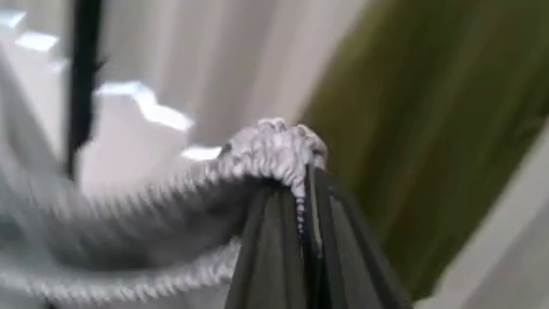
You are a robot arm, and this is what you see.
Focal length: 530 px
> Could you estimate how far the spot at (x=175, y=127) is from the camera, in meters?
1.537 m.
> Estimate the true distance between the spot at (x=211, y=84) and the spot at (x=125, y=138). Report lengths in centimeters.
31.7 cm.
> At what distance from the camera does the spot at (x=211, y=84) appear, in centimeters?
139.8 cm.
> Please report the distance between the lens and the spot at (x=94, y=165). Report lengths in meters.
1.399 m.
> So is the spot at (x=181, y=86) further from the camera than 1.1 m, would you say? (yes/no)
Yes.
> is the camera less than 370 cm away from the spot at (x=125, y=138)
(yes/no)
Yes.
